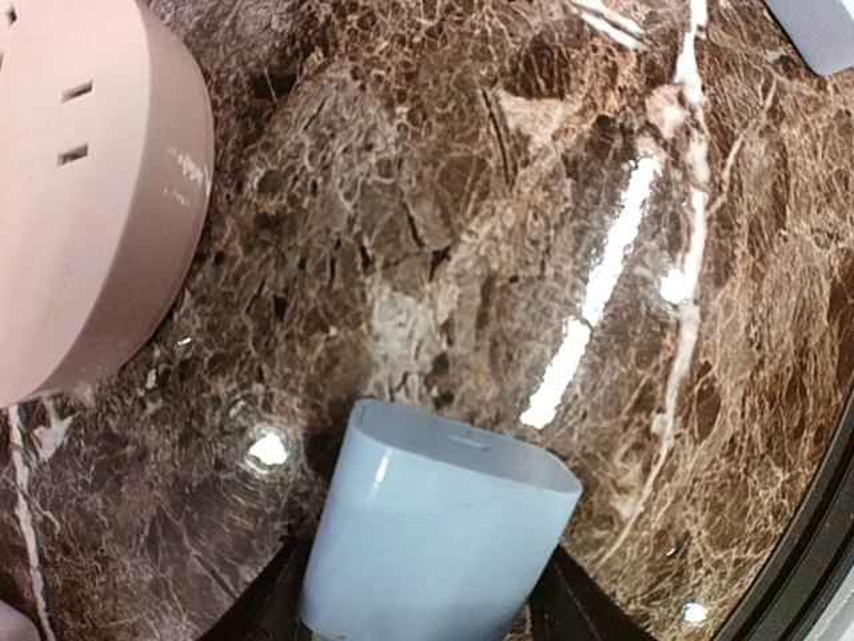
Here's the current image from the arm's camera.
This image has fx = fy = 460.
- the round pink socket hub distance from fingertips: 108 mm
